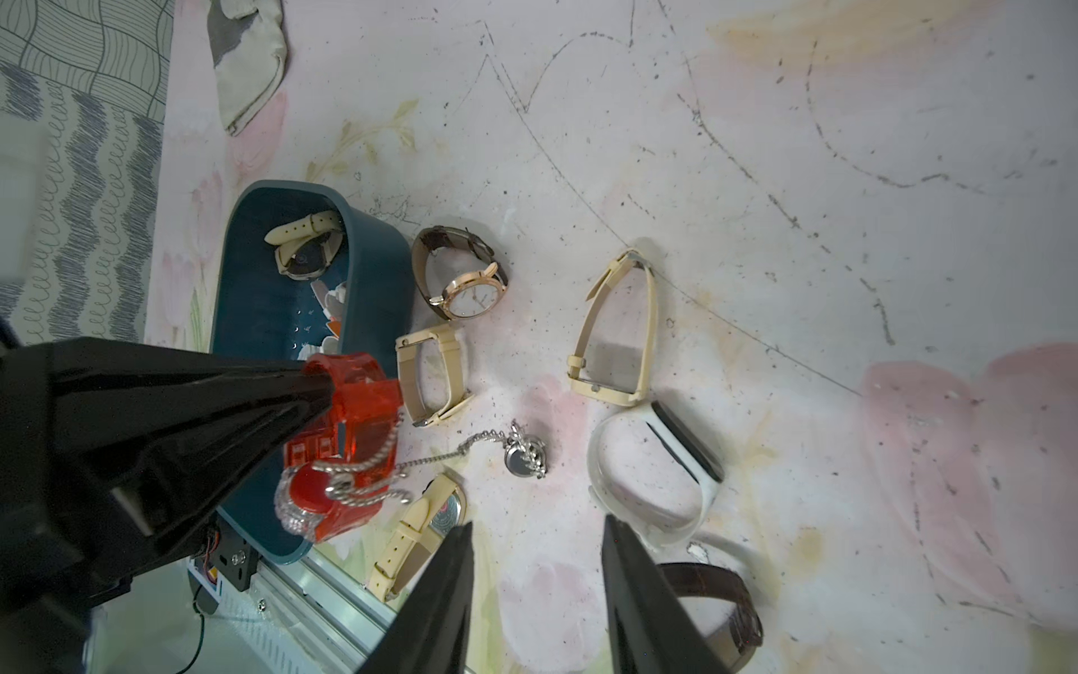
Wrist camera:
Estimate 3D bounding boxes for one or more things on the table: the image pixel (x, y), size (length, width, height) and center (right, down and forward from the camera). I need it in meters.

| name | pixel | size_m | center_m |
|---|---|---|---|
| brown leather watch | [471, 295] | [0.072, 0.049, 0.039] | [-0.057, -0.043, 0.250] |

